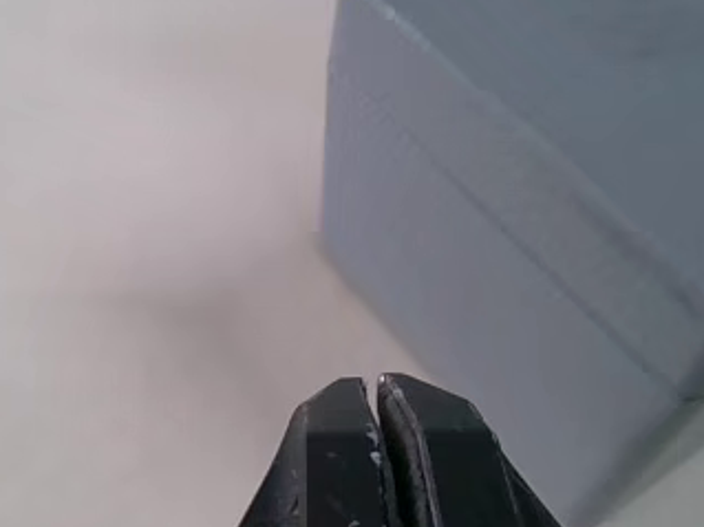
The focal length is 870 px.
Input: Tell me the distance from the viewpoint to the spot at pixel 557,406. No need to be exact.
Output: ~5 inches
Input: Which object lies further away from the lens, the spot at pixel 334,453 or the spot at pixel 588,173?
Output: The spot at pixel 588,173
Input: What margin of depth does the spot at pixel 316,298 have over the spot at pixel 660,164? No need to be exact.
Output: ~2 inches
